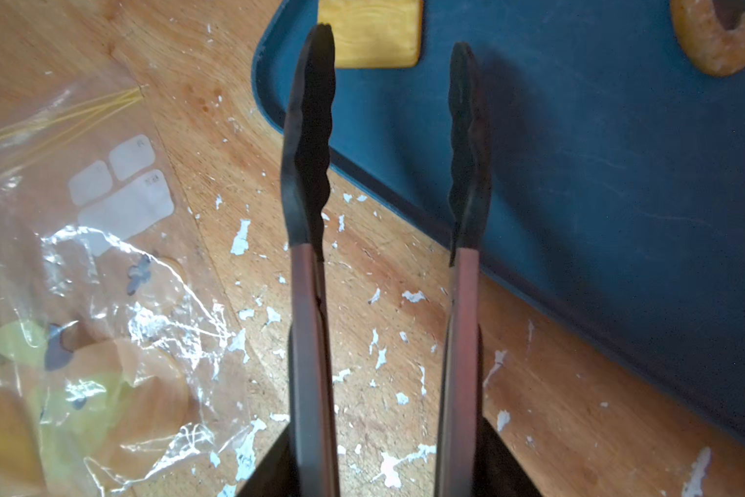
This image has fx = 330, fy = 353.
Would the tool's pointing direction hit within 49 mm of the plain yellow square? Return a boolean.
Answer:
false
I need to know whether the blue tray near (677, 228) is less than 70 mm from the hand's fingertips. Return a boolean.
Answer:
false
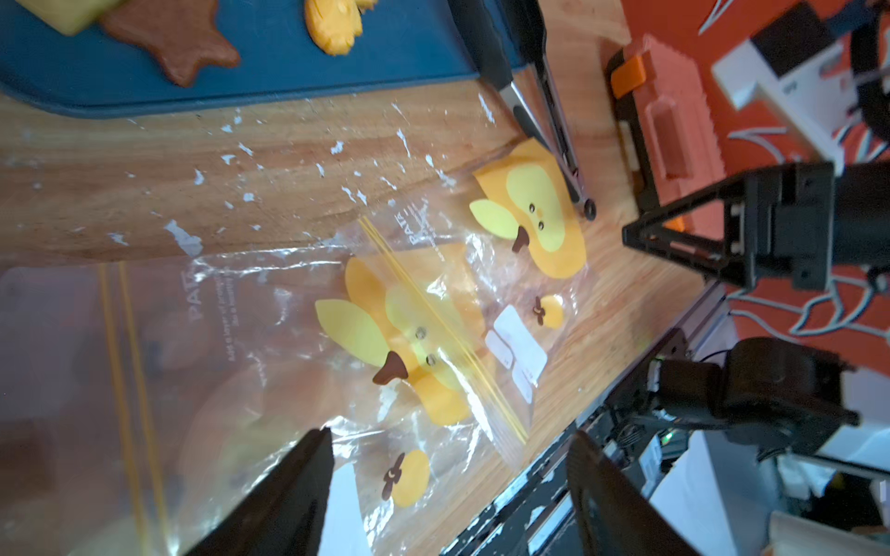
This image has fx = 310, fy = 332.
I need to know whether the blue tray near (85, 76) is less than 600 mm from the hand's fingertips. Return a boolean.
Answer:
true
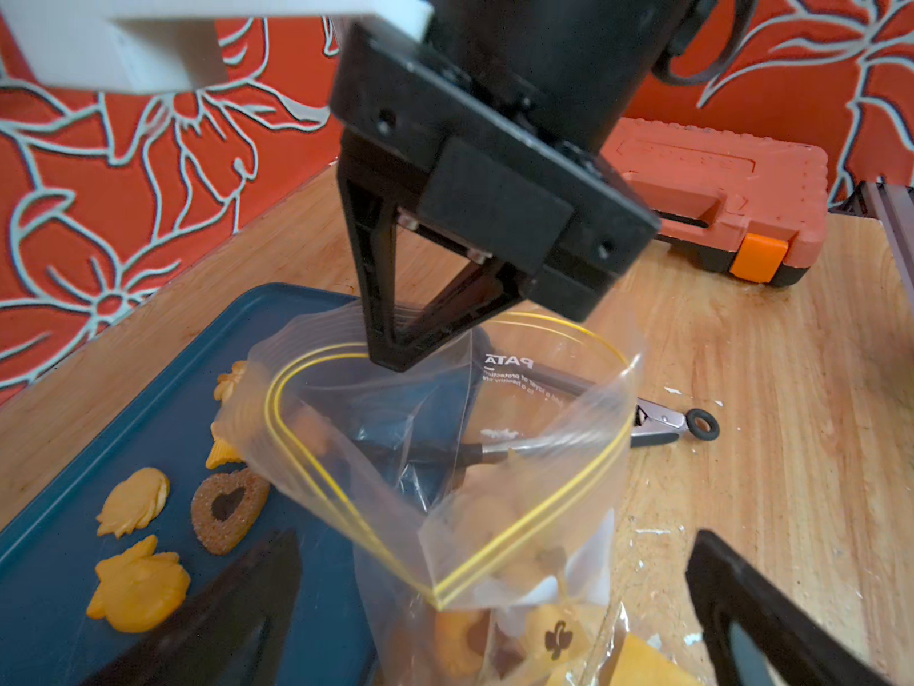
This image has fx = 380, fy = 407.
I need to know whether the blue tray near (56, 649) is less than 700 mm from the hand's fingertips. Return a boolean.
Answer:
true
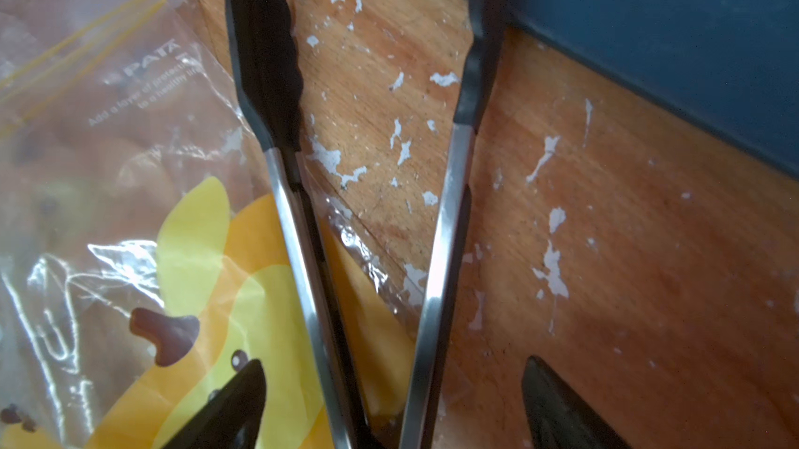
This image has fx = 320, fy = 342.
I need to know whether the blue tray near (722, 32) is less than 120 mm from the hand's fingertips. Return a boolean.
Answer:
false
